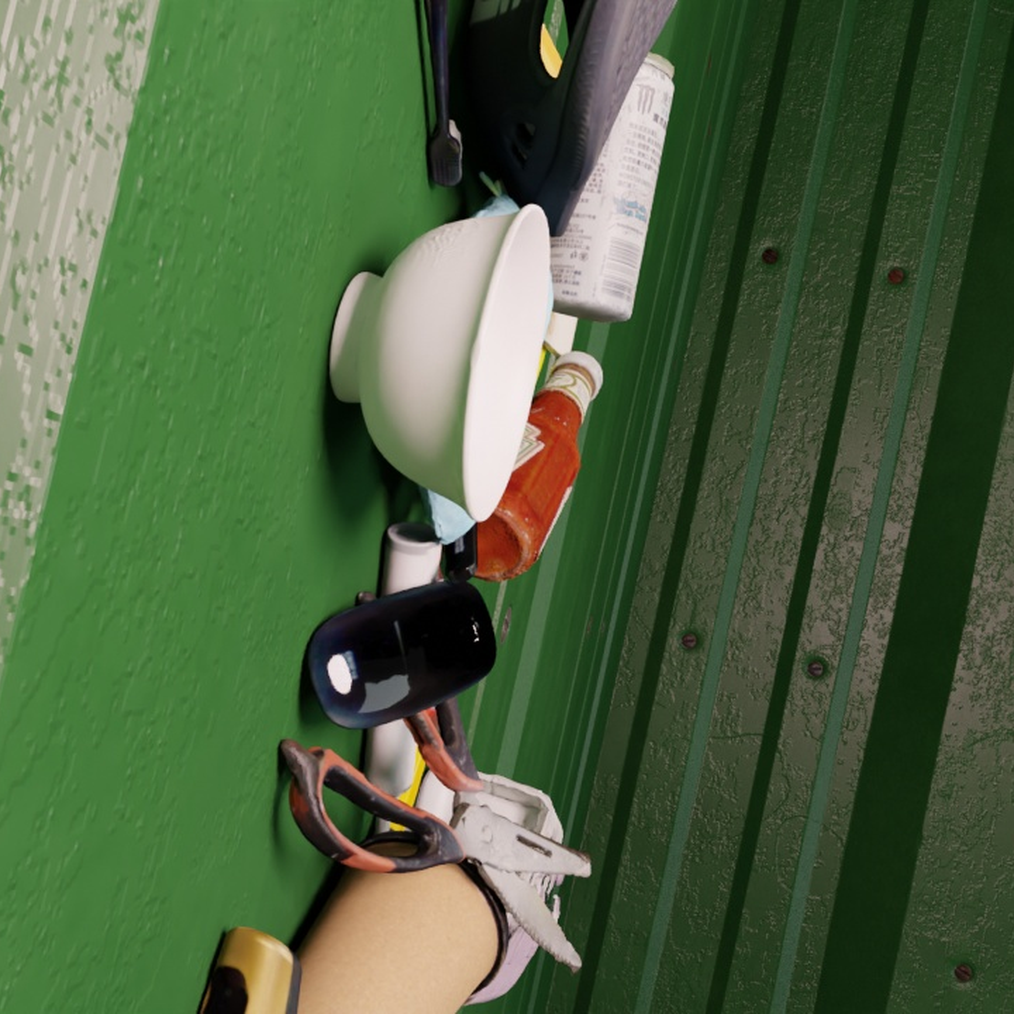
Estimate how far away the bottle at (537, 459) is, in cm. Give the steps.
Opposite edges: (593, 357), (468, 576)
True span ≈ 15.0 cm
Span in pixels = sqrt((593 - 468)^2 + (576 - 357)^2) = 252 px
Focal length ≈ 1290 px
Distance = focal length * true span / span in pixels = 1290 * 15.0 / 252 = 76.8 cm
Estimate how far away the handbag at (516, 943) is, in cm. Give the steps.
Opposite edges: (426, 771), (491, 1000)
True span ≈ 16.1 cm
Span in pixels = sqrt((491 - 426)^2 + (1000 - 771)^2) = 238 px
Distance = focal length * true span / span in pixels = 1290 * 16.1 / 238 = 87.3 cm
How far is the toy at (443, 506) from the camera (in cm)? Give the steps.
Opposite edges: (513, 200), (447, 545)
True span ≈ 16.5 cm
Span in pixels = sqrt((513 - 447)^2 + (545 - 200)^2) = 351 px
Distance = focal length * true span / span in pixels = 1290 * 16.5 / 351 = 60.6 cm
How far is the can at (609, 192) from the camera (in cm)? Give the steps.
Opposite edges: (650, 53), (599, 322)
True span ≈ 15.6 cm
Span in pixels = sqrt((650 - 599)^2 + (322 - 53)^2) = 274 px
Distance = focal length * true span / span in pixels = 1290 * 15.6 / 274 = 73.4 cm
